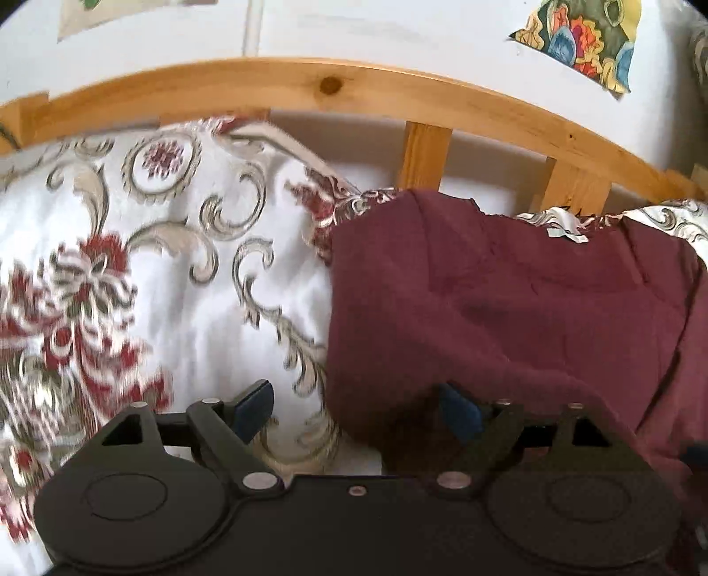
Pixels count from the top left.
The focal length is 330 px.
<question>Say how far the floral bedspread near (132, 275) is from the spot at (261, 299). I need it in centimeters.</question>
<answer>9.5cm.</answer>
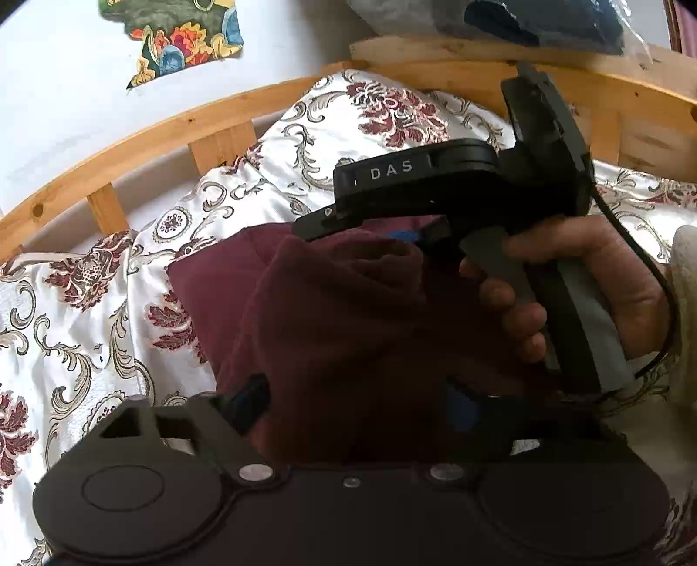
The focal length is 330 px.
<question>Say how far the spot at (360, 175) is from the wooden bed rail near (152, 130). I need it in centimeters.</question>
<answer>43.8cm.</answer>
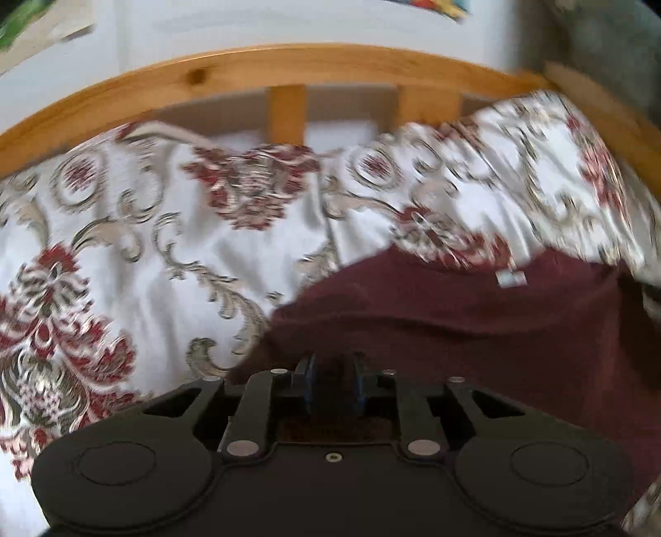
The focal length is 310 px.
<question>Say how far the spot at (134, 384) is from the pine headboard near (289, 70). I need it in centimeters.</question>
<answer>36.0cm.</answer>
